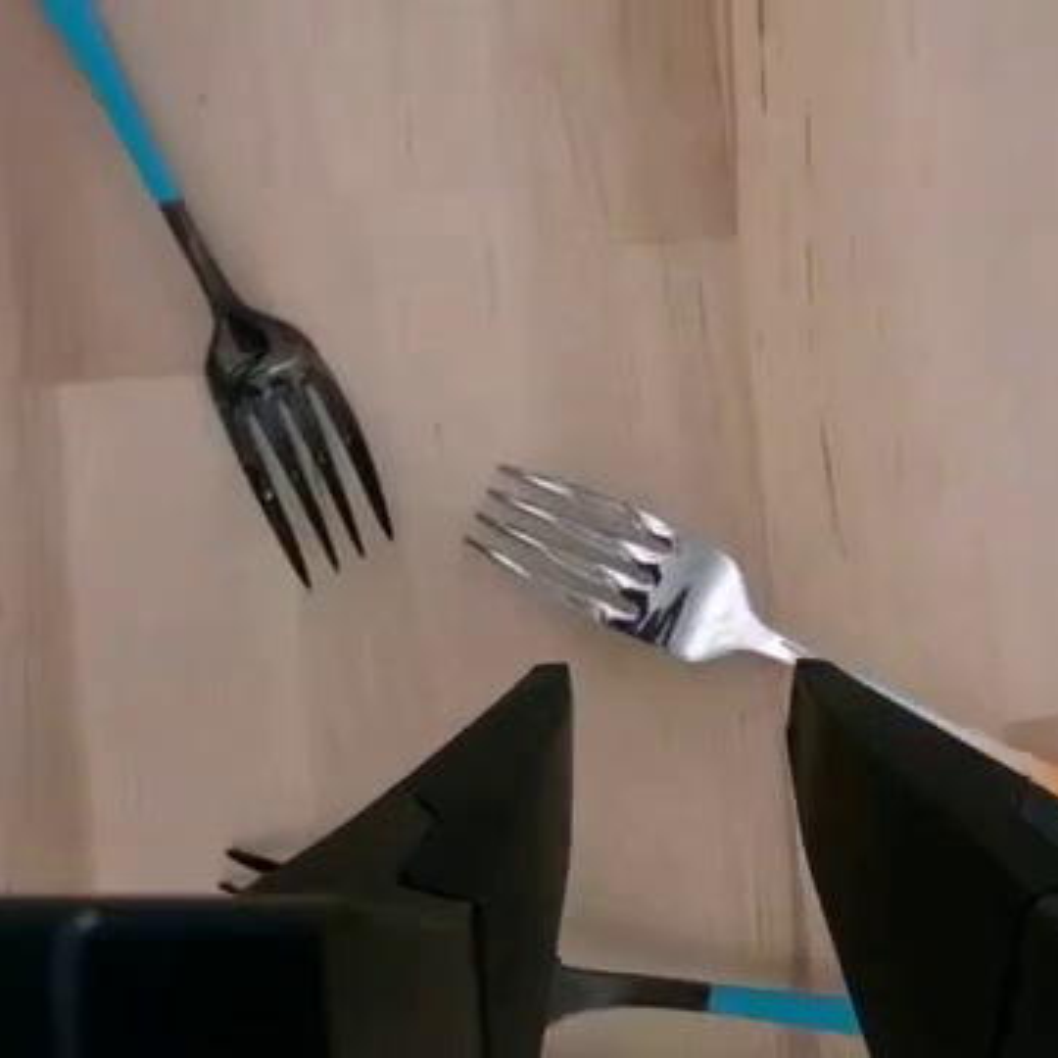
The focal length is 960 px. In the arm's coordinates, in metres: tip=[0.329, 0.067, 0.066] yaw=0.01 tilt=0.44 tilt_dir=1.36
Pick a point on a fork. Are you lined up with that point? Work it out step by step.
Fork: pixel (650, 583)
Where the gripper would land: (618, 657)
Error right in the picture: about 0.005 m
Error up in the picture: about 0.014 m
Picture right, in the arm's axes = (cos(yaw), sin(yaw)) = (cos(0.01), sin(0.01)) = (1.000, 0.010)
Picture up, in the arm's axes = (-sin(yaw), cos(yaw)) = (-0.010, 1.000)
Move = error right * picture right + error up * picture up = 0.005 * (1.000, 0.010) + 0.014 * (-0.010, 1.000) = (0.005, 0.014) m
Goal = tip + move = (0.329, 0.067) + (0.005, 0.014) = (0.334, 0.081) m
Distance to move = sqrt(0.005^2 + 0.014^2) = 0.015 m
Lined up (within 0.02 m)? 0.015 < 0.02, so yes
